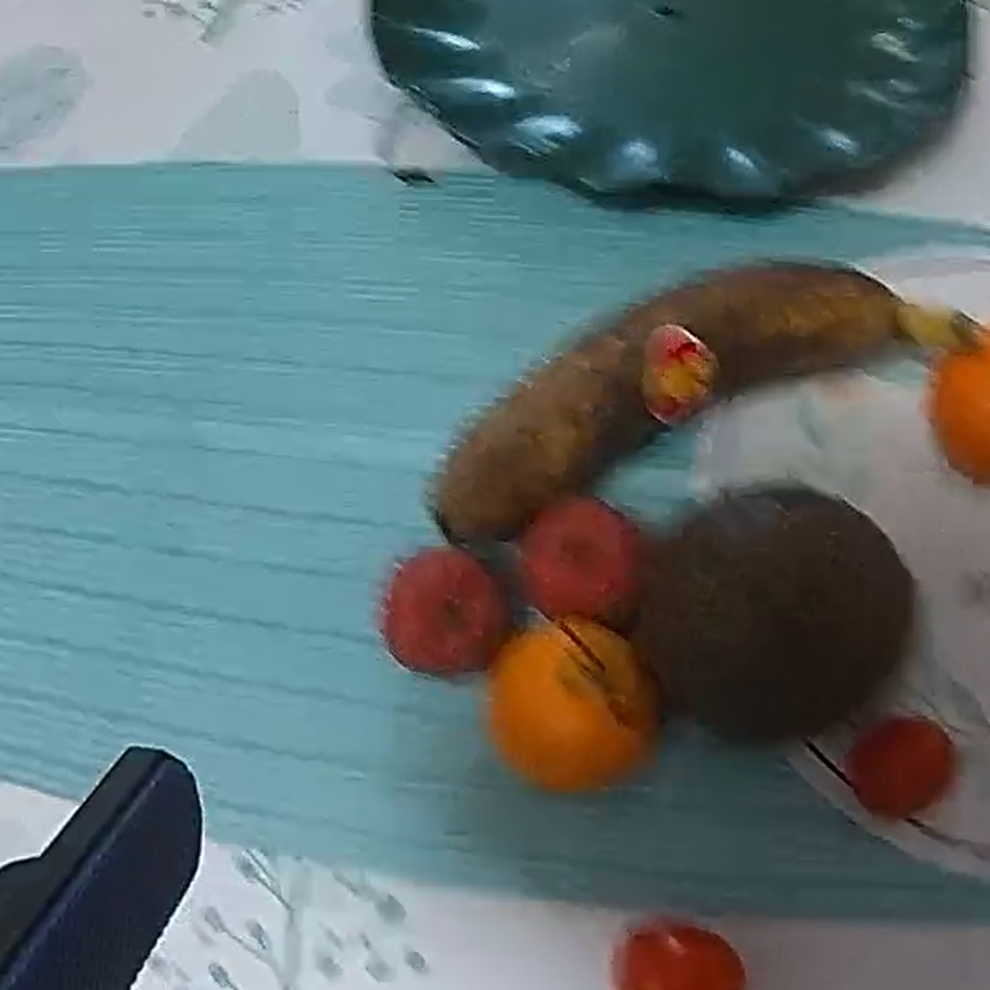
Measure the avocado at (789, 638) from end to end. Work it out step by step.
Physical size ≈ 5.8 cm
Opposite edges: (710, 503), (838, 721)
Size in pixels = sqrt((838 - 710)^2 + (721 - 503)^2) = 253 px
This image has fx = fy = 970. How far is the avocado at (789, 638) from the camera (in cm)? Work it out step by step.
Distance = focal length * physical size / size in pixels = 970 * 5.8 / 253 = 22.2 cm
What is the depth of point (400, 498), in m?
0.27
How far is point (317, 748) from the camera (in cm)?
23.9
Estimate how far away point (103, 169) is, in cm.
33.5
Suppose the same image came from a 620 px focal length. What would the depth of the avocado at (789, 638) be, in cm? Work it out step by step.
Distance = focal length * physical size / size in pixels = 620 * 5.8 / 253 = 14.2 cm
